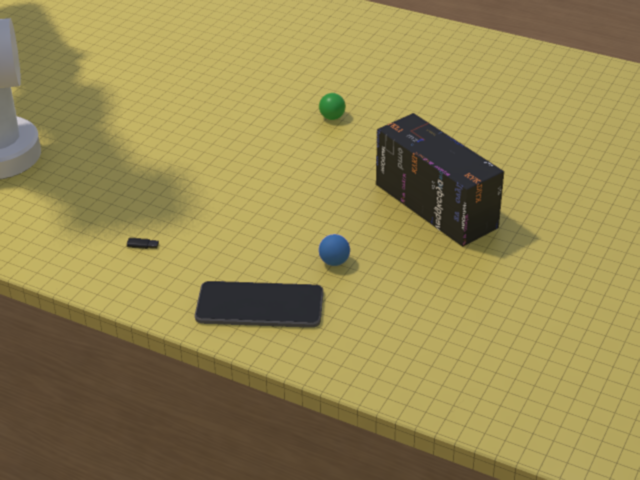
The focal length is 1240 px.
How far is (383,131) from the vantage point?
5.348 ft

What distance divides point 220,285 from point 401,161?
11.64 inches

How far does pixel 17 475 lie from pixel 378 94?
983mm

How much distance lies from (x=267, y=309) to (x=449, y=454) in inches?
11.45

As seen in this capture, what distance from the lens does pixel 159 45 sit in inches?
78.83

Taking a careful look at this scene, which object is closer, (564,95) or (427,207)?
(427,207)

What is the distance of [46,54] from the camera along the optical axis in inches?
78.10

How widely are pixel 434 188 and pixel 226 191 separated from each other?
292 mm

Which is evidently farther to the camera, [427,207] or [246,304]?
[427,207]

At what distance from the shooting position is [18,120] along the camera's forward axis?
176.7 centimetres

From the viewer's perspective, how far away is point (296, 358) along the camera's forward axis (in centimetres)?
142.7

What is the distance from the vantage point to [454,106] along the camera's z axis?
1.848 meters

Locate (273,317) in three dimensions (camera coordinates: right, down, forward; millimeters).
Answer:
(-55, 92, 1471)

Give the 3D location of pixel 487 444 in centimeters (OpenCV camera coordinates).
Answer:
(17.8, 21.8, 132.0)

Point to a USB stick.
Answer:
(142, 243)

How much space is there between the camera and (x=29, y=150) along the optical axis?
1.716 m

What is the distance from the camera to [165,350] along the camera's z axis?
4.820ft
